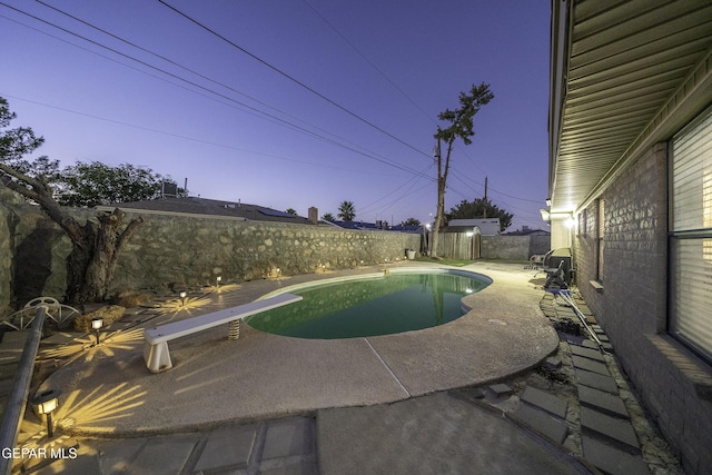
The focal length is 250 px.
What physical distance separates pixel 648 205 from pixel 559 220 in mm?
10670

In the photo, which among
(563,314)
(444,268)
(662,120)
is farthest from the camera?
(444,268)

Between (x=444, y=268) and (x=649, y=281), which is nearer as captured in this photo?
(x=649, y=281)

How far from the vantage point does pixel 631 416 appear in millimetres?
2002

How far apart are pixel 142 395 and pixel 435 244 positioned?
15176mm

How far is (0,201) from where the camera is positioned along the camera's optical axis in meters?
4.28

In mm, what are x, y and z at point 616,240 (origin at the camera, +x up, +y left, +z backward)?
(-46, -3588, -3389)

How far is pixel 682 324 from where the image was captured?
1951 millimetres

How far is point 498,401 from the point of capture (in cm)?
210

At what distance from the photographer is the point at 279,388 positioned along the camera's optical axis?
7.41 feet

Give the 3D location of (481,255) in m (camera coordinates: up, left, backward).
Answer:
(-1.22, -8.56, -16.86)

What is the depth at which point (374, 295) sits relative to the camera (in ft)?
23.3

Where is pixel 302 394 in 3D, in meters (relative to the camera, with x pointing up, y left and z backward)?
(-1.38, 0.48, -2.17)

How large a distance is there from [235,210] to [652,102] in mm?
13065

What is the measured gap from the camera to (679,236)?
201cm

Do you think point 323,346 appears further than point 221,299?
No

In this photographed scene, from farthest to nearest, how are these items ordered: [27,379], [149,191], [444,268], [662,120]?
[149,191]
[444,268]
[662,120]
[27,379]

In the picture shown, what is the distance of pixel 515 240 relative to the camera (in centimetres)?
1608

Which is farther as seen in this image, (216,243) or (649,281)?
(216,243)

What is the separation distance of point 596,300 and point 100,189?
26568mm

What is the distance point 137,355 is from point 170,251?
428 centimetres

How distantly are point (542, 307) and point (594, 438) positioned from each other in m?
4.03

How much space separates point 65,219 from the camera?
15.2 feet
